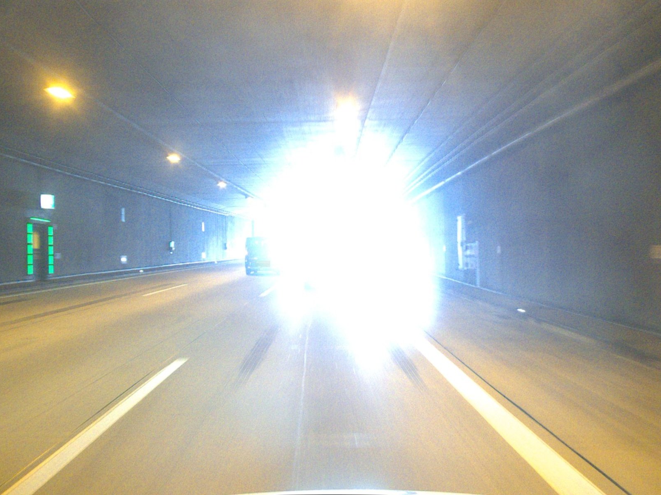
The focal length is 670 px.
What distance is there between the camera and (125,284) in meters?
26.4

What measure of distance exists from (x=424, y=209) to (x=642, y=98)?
1024 inches

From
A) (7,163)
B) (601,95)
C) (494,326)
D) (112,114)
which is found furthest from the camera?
(7,163)

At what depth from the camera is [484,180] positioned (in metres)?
22.2

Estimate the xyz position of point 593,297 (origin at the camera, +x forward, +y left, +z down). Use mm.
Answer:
(13434, -5285, 962)

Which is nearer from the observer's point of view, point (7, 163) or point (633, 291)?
point (633, 291)

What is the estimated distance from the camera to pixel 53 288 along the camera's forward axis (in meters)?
23.7

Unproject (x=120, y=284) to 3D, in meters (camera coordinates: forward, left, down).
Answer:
(26.34, 8.29, 1.39)

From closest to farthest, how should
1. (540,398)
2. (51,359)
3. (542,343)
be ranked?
(540,398) → (51,359) → (542,343)

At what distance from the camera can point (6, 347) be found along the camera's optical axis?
10.0 m

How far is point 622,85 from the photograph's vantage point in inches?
436

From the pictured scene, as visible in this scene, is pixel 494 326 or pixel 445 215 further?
pixel 445 215

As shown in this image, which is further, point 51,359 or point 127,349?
point 127,349

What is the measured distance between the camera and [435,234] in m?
33.5

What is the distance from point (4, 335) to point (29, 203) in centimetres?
1437

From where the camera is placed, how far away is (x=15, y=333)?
11.6 m

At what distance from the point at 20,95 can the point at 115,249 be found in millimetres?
18739

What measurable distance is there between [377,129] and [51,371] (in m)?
15.2

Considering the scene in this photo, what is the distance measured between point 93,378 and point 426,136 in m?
17.5

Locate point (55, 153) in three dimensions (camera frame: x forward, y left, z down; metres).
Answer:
(24.48, 10.10, -3.29)

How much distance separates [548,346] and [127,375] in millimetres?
6636

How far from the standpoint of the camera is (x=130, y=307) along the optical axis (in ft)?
54.5

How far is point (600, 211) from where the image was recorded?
12973 mm
